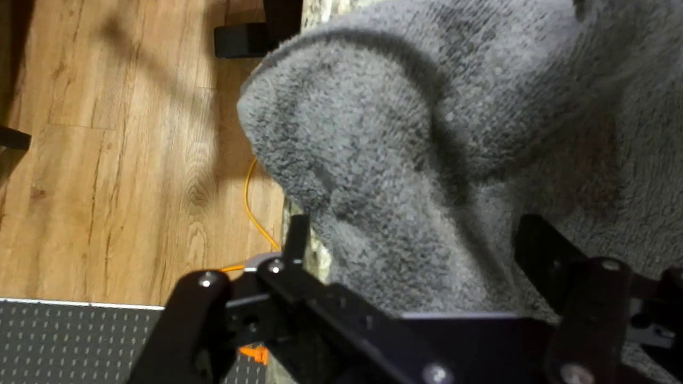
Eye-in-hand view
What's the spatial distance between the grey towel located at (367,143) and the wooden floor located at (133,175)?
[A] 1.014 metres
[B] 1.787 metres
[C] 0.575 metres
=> A
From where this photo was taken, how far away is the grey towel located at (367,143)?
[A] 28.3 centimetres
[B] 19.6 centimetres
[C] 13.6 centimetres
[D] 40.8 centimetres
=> C
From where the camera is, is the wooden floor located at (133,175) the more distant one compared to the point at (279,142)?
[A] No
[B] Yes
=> B
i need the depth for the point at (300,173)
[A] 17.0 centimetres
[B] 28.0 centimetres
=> A
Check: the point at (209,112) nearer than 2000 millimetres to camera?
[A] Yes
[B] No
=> A
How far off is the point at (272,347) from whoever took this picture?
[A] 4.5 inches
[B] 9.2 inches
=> A
